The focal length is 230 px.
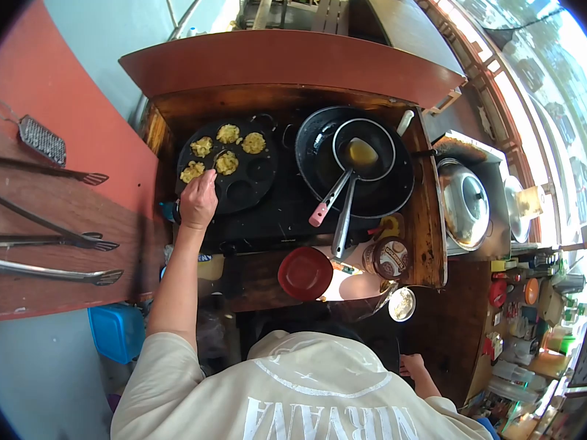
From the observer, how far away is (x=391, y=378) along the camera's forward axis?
0.26 meters

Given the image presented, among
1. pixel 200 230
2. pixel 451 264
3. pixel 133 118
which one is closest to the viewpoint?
pixel 200 230

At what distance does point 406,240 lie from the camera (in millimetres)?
673

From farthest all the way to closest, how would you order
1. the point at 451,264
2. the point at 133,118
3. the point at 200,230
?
the point at 451,264
the point at 133,118
the point at 200,230

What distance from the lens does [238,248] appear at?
63.9cm

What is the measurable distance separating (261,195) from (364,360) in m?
0.45

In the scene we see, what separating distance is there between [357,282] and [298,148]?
0.46 meters

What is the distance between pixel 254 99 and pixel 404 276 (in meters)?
0.72

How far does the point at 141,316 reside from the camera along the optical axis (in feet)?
1.41

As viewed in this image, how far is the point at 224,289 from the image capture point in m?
0.66

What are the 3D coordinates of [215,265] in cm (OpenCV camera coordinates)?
(-24.0, 14.0, 65.5)

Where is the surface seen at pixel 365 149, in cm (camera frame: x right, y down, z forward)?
(21.1, -20.8, 61.8)

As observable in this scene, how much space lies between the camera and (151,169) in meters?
0.53

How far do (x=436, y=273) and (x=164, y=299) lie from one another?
65.6cm

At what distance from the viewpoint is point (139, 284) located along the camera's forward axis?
45.7 centimetres

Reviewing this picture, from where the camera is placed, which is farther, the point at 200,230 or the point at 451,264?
the point at 451,264

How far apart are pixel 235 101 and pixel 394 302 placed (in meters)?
0.79

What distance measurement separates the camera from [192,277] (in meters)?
0.42

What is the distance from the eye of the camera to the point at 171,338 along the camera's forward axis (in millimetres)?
295

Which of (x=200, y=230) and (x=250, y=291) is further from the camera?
(x=250, y=291)

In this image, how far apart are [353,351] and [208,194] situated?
0.42 meters

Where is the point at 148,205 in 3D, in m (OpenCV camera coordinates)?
(-0.392, -0.043, 0.520)
